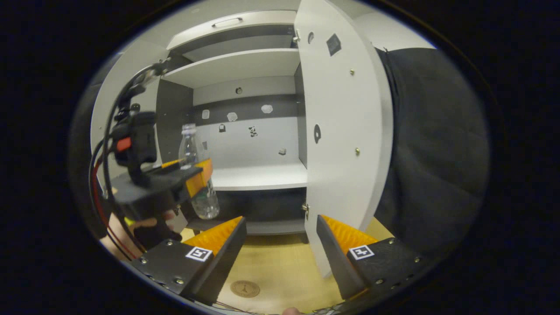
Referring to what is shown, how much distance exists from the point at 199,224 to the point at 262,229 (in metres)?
0.268

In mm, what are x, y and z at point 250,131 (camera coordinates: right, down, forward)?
(-137, -155, 615)

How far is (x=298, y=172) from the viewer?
464 mm

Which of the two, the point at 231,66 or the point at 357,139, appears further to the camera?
the point at 231,66

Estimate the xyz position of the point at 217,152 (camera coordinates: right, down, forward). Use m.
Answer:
(-0.306, -0.049, 0.631)

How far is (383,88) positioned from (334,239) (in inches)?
5.79

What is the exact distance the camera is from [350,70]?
0.108 meters

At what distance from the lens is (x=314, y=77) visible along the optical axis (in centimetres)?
22.4

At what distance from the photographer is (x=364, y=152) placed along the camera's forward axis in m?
0.121

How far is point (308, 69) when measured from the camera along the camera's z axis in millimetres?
247

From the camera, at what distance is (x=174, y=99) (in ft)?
1.302

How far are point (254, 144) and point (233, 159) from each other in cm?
13.2

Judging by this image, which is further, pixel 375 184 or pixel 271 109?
pixel 271 109

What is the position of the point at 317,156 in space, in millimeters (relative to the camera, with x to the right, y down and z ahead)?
(78, -10, 283)

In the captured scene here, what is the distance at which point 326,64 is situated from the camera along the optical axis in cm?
16.1

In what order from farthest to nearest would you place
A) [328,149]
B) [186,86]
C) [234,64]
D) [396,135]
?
[396,135] → [186,86] → [234,64] → [328,149]

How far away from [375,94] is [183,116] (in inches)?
26.23

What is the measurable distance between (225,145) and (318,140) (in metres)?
0.493

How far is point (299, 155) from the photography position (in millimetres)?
656

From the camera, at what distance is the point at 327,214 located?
0.233 metres

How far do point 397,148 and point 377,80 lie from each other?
0.980m

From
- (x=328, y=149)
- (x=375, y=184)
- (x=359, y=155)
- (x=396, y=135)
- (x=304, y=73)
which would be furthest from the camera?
(x=396, y=135)

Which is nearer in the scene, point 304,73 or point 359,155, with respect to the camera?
point 359,155
